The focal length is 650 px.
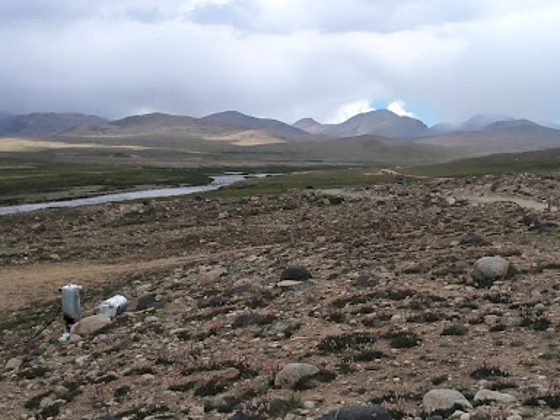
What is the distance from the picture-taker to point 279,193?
7707cm

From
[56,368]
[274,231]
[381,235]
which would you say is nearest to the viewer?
[56,368]

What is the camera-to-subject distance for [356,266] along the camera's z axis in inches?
869

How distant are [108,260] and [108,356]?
2076cm

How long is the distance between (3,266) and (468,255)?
2465cm

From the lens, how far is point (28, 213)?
63607 mm

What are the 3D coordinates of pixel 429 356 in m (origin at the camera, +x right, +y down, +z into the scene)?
(2.74, 2.69, 11.69)

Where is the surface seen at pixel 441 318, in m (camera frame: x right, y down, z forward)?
(3.57, 2.41, 14.12)

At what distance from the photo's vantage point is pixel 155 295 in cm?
2231

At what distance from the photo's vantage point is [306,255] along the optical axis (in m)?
26.5

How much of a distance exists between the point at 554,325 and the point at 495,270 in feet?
15.6

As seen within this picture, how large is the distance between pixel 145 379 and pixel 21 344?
293 inches

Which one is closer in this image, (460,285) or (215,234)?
(460,285)

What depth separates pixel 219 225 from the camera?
48028 mm

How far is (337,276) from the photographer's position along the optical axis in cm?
2050

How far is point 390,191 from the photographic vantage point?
7236 centimetres

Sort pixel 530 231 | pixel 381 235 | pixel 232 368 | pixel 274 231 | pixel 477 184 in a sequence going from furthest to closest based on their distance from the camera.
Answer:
1. pixel 477 184
2. pixel 274 231
3. pixel 381 235
4. pixel 530 231
5. pixel 232 368

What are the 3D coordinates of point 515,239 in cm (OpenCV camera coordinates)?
(914, 116, 2451)

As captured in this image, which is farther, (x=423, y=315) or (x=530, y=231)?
(x=530, y=231)

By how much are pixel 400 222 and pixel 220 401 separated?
1160 inches

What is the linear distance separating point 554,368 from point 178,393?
6466mm

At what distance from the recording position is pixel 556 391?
8.95 metres
